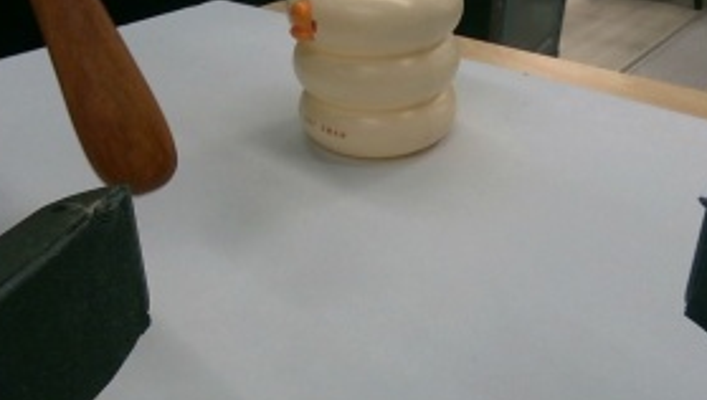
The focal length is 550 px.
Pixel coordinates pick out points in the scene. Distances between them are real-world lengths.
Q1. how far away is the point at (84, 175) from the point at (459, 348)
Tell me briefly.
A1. They're about 253 millimetres apart.

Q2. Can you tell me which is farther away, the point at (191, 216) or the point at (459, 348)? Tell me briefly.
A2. The point at (191, 216) is further away.

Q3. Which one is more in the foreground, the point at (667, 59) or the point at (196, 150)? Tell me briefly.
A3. The point at (196, 150) is closer.

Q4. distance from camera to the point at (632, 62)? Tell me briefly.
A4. It's roughly 2342 millimetres from the lens.

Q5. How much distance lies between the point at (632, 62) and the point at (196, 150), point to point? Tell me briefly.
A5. The distance is about 2441 millimetres.

